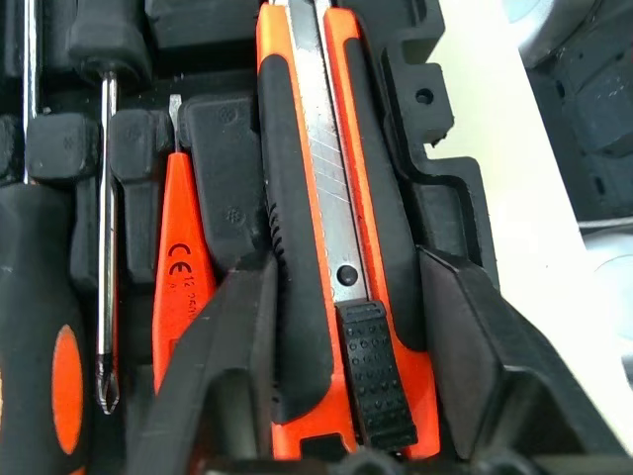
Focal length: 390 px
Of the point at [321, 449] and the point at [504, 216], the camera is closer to the point at [321, 449].
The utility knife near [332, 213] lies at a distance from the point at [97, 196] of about 6.4 cm.
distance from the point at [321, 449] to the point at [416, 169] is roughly 6.9 cm
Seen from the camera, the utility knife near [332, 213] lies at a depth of 10.2 cm.
